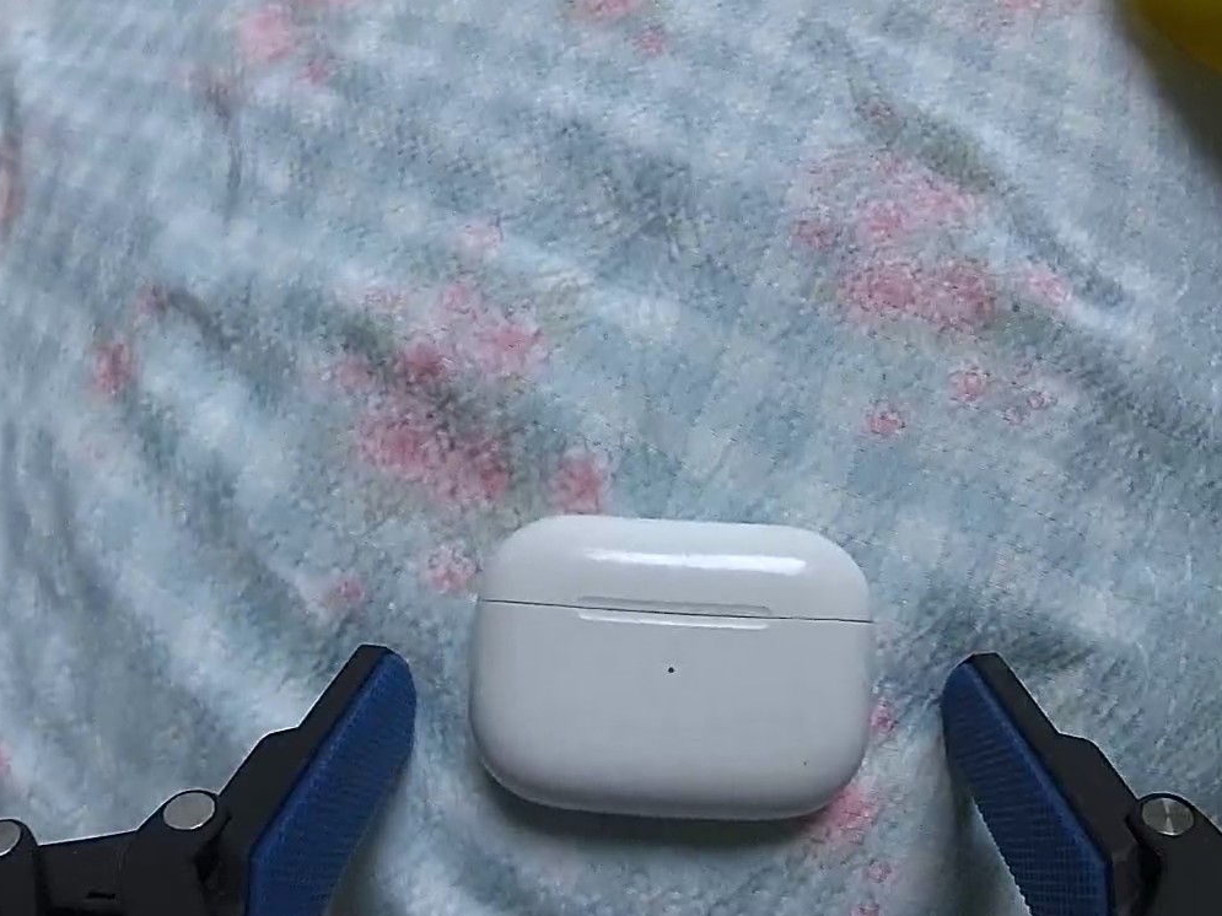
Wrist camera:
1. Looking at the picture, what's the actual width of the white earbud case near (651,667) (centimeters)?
around 5.4 cm
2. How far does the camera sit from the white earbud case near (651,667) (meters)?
around 0.096 m
